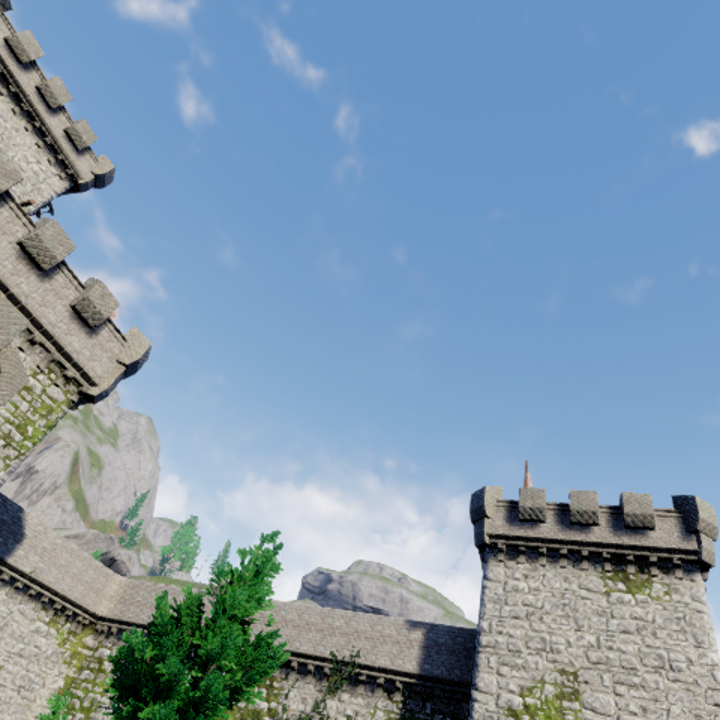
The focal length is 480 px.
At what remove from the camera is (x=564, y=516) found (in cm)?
2367

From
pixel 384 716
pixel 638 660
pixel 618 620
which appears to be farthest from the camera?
pixel 384 716

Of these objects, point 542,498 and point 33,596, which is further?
point 33,596

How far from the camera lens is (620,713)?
17343 millimetres

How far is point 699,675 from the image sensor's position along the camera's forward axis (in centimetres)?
1742

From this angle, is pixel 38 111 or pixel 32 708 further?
pixel 38 111

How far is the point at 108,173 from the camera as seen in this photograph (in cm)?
3722

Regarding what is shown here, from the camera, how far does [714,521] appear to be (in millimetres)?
21399

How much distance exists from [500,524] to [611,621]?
662cm

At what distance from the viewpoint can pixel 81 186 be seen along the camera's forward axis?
3584cm

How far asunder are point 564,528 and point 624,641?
216 inches

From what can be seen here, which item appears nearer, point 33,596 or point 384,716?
point 384,716

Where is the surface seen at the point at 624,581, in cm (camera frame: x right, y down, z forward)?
(1249, 1044, 2089)

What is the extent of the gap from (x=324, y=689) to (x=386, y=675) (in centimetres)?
348

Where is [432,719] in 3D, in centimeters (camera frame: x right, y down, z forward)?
(358, 1736, 2158)

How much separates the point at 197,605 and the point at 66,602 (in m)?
28.0

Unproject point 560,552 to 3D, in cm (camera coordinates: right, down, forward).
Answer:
(1004, 965, 2248)

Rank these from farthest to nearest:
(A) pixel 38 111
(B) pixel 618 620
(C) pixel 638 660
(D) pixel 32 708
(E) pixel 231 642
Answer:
(A) pixel 38 111
(D) pixel 32 708
(B) pixel 618 620
(C) pixel 638 660
(E) pixel 231 642

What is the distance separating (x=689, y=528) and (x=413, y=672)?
1523cm

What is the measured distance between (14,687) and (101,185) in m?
32.5

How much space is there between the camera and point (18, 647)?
89.4 feet

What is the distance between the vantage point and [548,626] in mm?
20483

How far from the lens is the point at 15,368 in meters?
18.3
